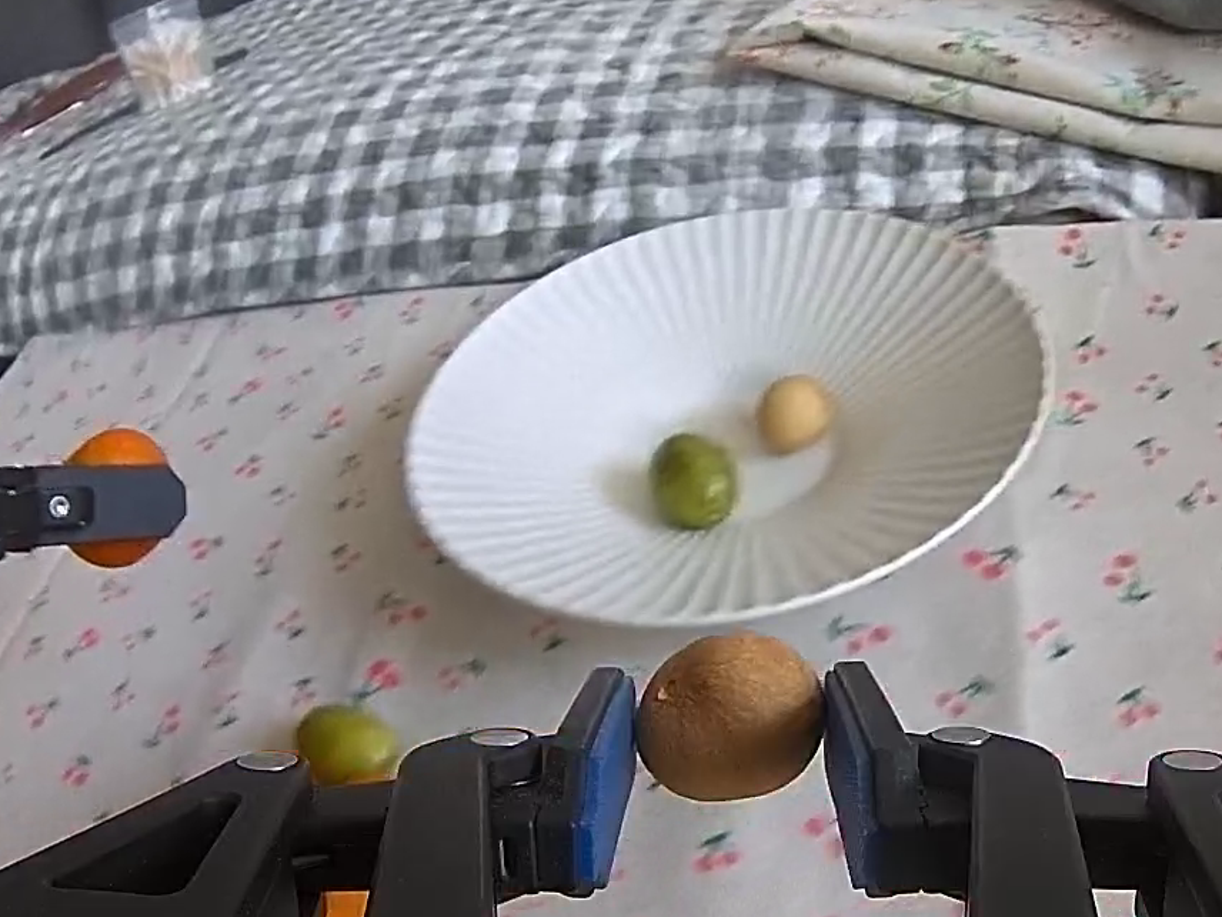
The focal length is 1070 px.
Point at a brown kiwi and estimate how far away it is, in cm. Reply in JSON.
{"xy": [728, 716], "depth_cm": 13.0}
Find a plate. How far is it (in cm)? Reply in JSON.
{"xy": [588, 363], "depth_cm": 41.2}
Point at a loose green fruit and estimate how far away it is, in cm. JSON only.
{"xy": [343, 737], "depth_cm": 29.3}
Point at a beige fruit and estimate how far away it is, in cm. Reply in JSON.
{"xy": [797, 413], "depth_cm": 36.7}
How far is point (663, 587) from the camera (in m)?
0.308
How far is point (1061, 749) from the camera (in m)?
0.270
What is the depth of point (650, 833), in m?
0.274
